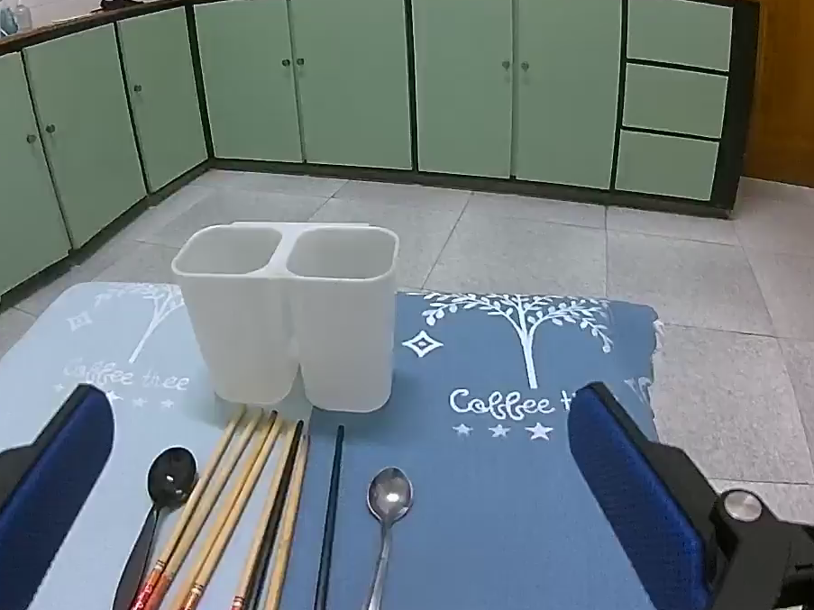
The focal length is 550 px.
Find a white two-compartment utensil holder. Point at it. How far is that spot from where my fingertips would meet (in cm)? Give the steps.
Where the fingertips would meet: at (347, 389), depth: about 12.9 cm
White two-compartment utensil holder: at (282, 300), depth: about 36.2 cm
Ahead = object depth - fingertip depth = 36.2 - 12.9 = 23.3 cm
Right of the fingertips: about -4.1 cm
Down from the fingertips: about 0.5 cm
Distance = sqrt(ahead^2 + right^2 + down^2) = sqrt(23.3^2 + (-4.1)^2 + 0.5^2) = 23.7 cm
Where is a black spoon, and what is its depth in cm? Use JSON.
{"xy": [171, 471], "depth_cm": 34.1}
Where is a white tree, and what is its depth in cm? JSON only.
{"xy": [527, 313], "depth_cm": 48.8}
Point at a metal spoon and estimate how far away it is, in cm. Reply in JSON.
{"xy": [392, 496], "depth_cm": 32.6}
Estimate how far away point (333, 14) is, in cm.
190.6
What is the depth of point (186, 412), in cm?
40.9
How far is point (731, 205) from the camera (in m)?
1.596
